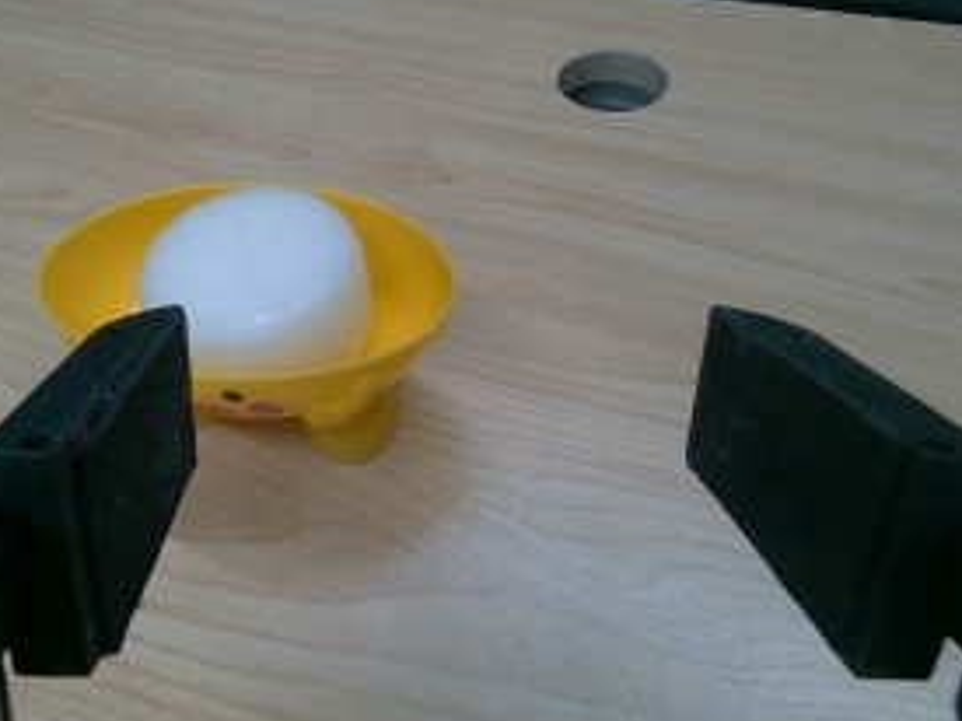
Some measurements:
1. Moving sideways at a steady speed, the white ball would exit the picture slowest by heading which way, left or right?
right
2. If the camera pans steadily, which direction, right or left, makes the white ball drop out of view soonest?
right
